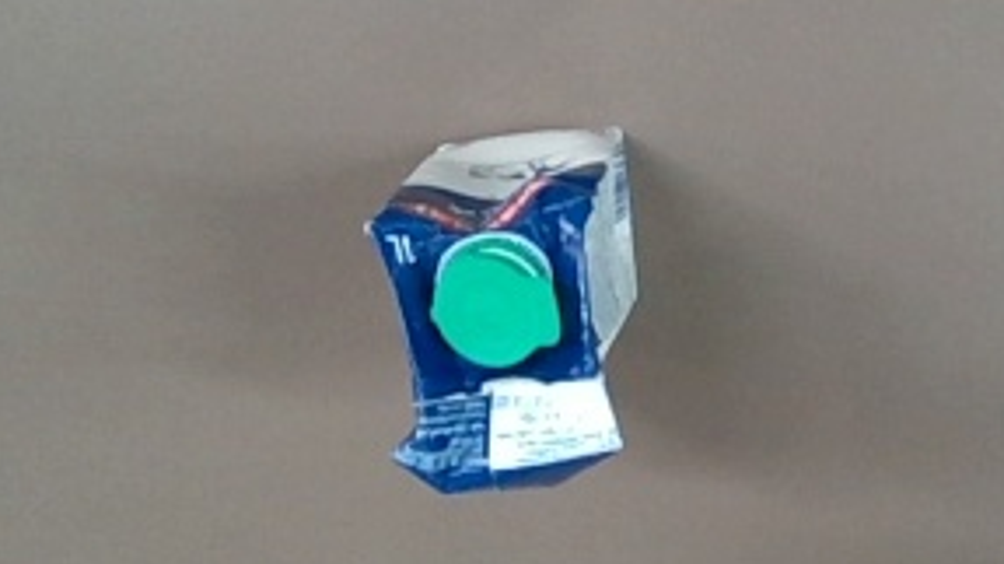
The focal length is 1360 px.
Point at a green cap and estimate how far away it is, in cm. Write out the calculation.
Position in the image: (498, 317)
Edge pixels: (496, 236), (496, 369)
Apparent size = 369 - 236 = 133 px
True size ≈ 3.4 cm
Distance = focal length · true size / apparent size = 1360 · 3.4 / 133 = 34.8 cm
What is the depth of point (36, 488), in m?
0.573
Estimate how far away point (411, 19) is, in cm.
53.5
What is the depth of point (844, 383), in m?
0.547
